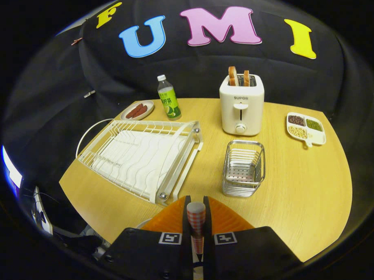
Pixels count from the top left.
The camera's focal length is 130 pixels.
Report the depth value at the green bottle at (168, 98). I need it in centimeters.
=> 46.9
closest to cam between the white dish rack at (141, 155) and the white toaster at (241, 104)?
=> white toaster
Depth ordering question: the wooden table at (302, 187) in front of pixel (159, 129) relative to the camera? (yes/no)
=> yes
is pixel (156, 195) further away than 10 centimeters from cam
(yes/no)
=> yes
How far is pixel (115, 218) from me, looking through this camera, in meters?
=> 0.260
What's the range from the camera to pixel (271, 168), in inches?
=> 11.0
